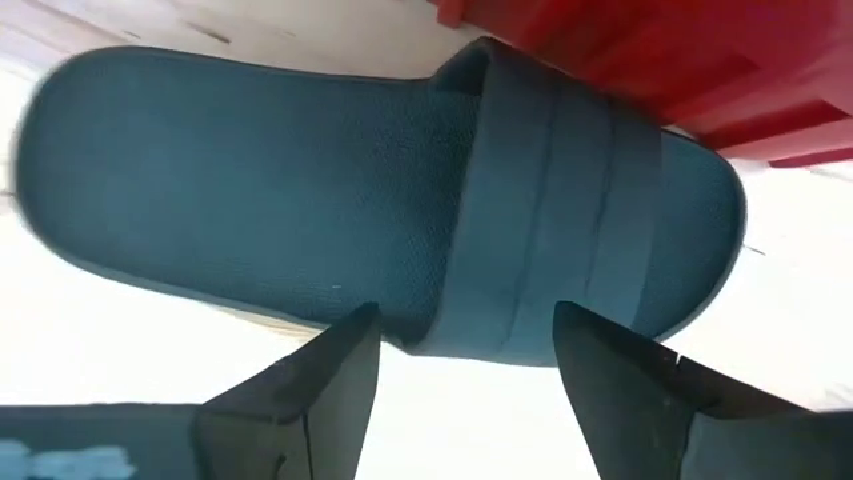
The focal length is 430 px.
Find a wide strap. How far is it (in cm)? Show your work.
Location: (555, 228)
Edge pixels: (531, 364), (552, 69)
Apparent size = √((552 - 531)² + (364 - 69)²) = 296 px
True size ≈ 9.2 cm
Distance = focal length × true size / apparent size = 430 × 9.2 / 296 = 13.4 cm
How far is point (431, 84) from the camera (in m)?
0.145
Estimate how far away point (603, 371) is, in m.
0.082
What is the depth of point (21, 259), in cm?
15.3
